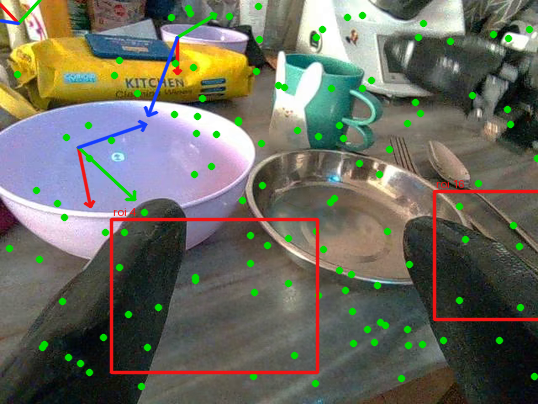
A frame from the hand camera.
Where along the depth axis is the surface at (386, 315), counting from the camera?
Approximately 7.8 inches
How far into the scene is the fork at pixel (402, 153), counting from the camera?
Approximately 15.4 inches
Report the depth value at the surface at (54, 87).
Approximately 12.5 inches
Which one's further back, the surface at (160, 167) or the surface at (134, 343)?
The surface at (160, 167)
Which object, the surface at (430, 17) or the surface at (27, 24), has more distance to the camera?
The surface at (430, 17)
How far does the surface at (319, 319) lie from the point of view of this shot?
Approximately 7.5 inches
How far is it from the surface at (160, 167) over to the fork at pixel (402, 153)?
Approximately 10.8 inches
